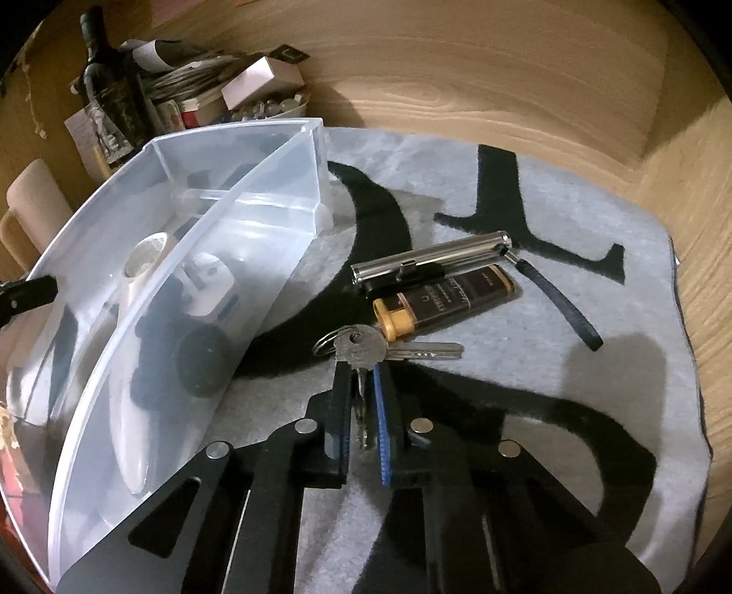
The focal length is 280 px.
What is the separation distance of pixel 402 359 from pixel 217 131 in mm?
179

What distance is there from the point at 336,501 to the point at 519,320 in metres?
0.129

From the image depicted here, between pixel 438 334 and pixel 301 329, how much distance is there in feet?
0.229

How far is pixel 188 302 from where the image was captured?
90 millimetres

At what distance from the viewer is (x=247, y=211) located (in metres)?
0.106

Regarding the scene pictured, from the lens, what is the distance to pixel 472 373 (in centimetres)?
12.4

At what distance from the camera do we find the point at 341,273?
0.163 meters

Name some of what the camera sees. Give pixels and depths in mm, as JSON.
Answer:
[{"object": "lighter", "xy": [448, 302], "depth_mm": 136}, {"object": "grey mat", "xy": [571, 411], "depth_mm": 105}, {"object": "chrome tube", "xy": [429, 257], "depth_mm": 151}, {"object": "keys", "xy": [366, 352], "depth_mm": 122}]

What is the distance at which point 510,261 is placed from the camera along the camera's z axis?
0.157 meters

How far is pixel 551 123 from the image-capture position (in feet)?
0.697

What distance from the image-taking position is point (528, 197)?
198mm

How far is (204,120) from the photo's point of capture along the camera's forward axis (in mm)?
245

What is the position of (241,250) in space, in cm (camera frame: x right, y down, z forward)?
(-5.0, -2.3, 11.4)

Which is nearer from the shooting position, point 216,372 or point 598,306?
point 216,372

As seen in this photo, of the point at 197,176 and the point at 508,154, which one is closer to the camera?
the point at 197,176

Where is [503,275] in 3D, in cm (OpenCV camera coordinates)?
(8.1, -1.5, 14.2)

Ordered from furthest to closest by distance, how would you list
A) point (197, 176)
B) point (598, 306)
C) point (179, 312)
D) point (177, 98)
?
point (177, 98) > point (197, 176) > point (598, 306) > point (179, 312)

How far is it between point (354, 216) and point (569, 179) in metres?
0.219
